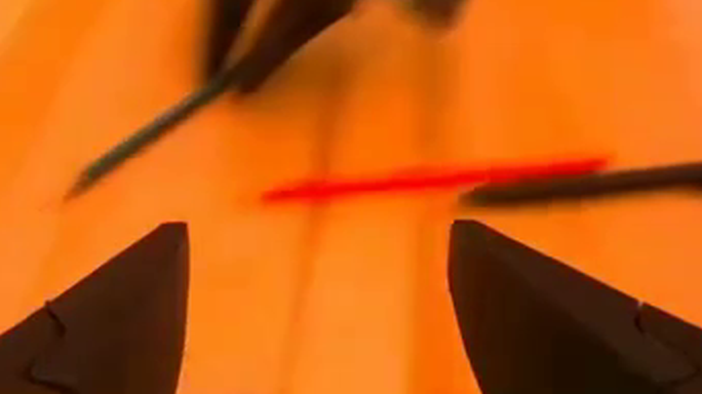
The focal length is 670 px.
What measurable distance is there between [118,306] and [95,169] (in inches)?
10.04

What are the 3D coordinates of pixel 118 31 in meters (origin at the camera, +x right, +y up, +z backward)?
(-0.134, 0.095, -0.363)

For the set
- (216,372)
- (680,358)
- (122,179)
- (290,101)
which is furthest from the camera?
(290,101)

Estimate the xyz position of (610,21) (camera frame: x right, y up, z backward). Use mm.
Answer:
(144, 99, -387)

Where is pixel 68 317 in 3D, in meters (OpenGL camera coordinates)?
(-0.030, -0.013, -0.069)

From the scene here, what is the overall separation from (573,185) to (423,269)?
0.270ft

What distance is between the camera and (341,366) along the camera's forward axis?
0.263 meters

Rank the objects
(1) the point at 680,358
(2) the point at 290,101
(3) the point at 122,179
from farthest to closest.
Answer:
(2) the point at 290,101
(3) the point at 122,179
(1) the point at 680,358

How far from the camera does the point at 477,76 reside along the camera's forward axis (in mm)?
357

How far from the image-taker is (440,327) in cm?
27.5

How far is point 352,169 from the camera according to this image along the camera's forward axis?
317 millimetres

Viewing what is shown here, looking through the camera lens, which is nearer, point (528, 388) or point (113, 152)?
point (528, 388)

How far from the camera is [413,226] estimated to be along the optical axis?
30.1 cm

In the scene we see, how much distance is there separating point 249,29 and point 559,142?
0.561ft

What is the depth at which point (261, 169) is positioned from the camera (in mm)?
313

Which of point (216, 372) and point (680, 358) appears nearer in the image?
point (680, 358)

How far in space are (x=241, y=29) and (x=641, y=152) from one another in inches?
8.26

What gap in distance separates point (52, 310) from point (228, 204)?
0.759 ft

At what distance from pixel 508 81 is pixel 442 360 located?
6.23 inches

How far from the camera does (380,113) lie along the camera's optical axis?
0.338 meters

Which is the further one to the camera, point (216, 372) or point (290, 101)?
point (290, 101)

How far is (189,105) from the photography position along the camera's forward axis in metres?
0.334

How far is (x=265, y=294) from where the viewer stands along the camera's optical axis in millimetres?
278
